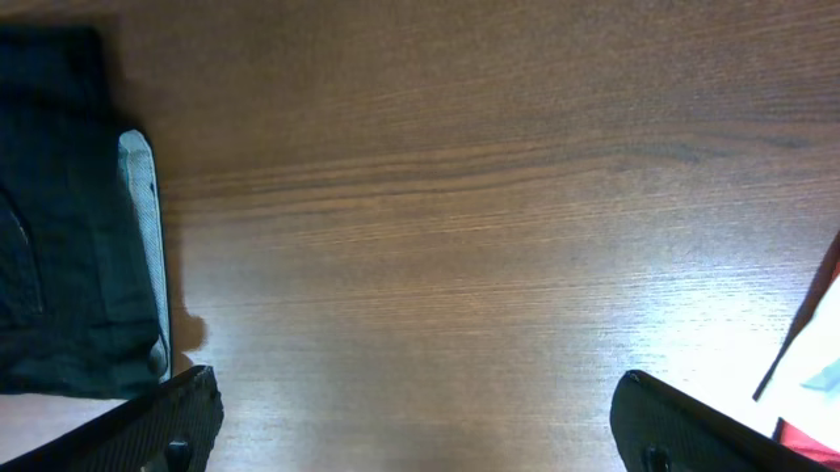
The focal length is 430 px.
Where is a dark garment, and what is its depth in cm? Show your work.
Position in the image: (80, 328)
Endpoints: (79, 29), (79, 395)
Size in pixels = 395 − 29 = 366 px
Physical size ≈ 30.4 cm
Depth = focal length × physical size ÷ size in pixels = 430 × 30.4 ÷ 366 = 35.7 cm
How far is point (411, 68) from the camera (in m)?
0.278
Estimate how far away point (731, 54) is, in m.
0.241
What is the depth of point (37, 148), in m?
0.331
